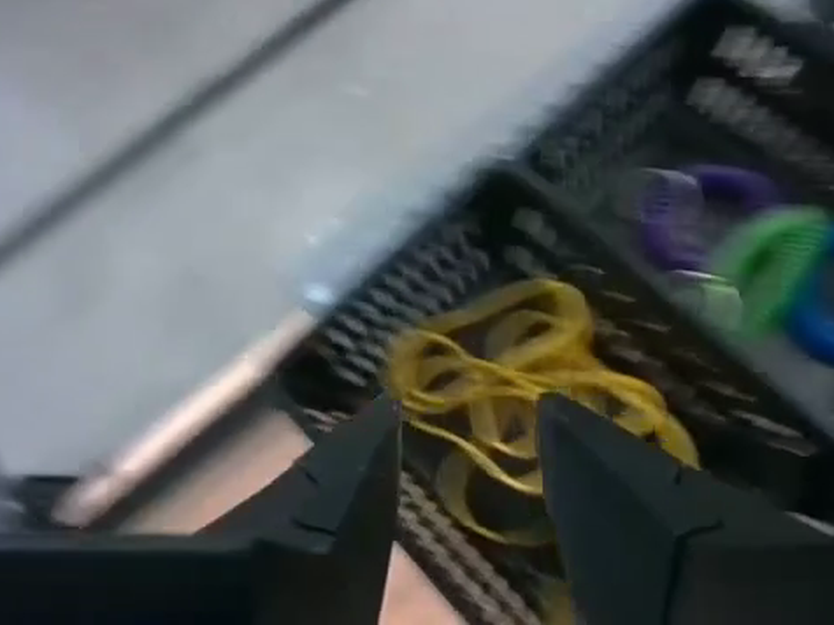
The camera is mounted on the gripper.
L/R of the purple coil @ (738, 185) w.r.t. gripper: Right.
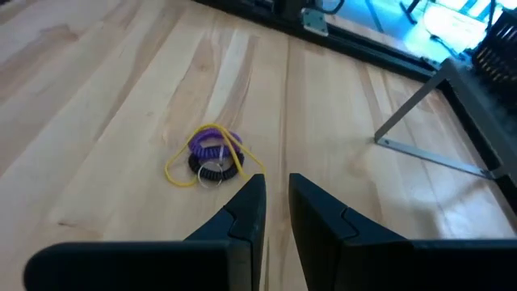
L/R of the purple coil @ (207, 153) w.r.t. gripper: Left.
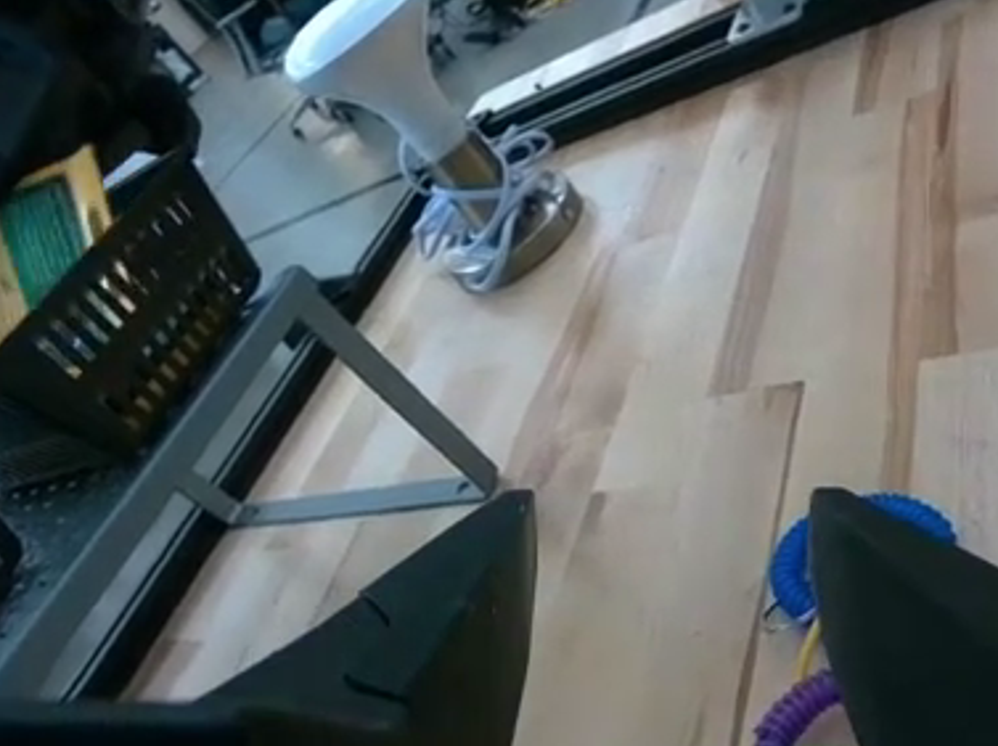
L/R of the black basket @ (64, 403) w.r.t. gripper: Left.
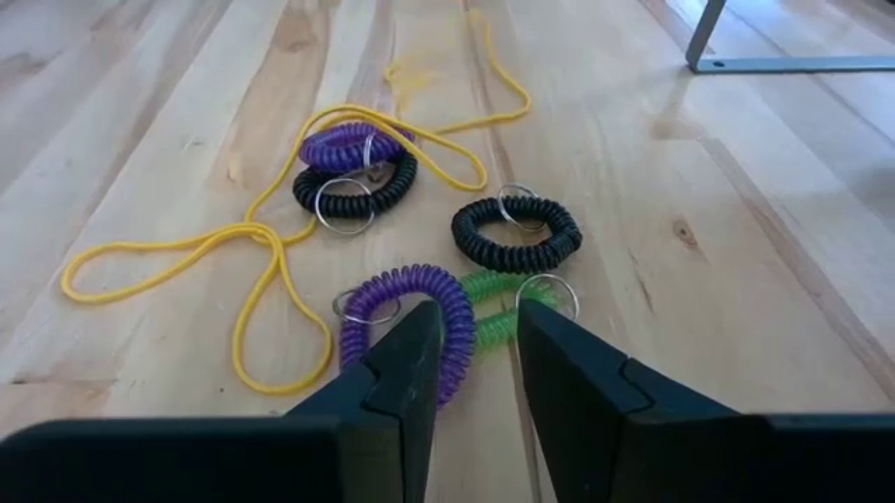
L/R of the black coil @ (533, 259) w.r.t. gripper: Right.
